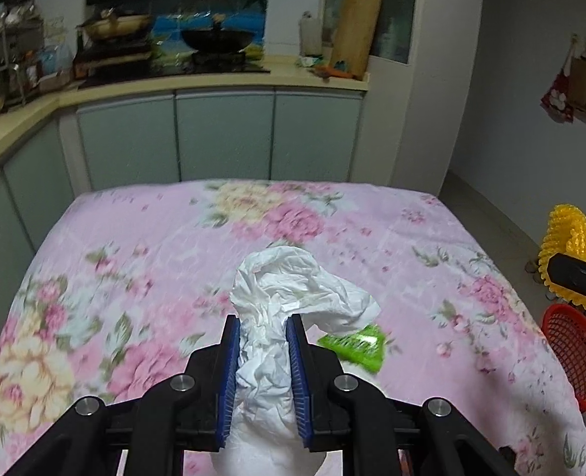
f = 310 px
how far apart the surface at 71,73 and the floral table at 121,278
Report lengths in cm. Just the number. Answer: 137.4
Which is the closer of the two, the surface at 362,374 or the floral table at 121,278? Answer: surface at 362,374
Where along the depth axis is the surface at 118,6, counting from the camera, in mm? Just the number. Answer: 987
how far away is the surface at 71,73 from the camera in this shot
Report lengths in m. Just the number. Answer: 1.010
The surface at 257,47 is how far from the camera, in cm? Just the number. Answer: 137.5
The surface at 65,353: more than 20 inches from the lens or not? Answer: no
